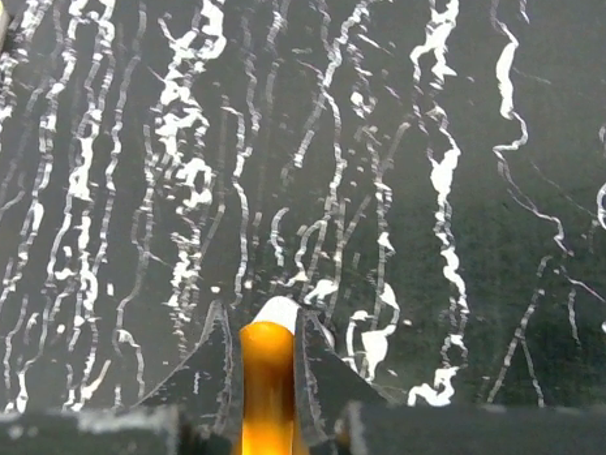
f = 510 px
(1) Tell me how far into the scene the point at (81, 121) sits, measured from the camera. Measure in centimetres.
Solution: 48 cm
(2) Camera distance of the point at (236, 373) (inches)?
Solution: 4 in
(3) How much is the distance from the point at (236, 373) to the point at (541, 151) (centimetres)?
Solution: 25 cm
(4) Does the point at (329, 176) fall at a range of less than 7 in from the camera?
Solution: no
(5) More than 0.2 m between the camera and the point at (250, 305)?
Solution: yes
